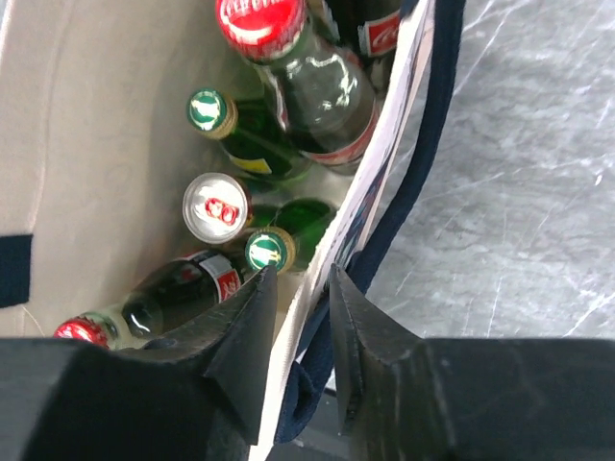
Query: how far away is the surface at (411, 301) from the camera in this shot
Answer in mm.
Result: Somewhere near 387 mm.
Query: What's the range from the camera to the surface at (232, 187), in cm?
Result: Somewhere near 27 cm.
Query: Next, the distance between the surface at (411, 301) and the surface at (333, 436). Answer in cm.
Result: 17 cm
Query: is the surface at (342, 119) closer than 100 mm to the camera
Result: No.
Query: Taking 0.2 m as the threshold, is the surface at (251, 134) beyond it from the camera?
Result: Yes.
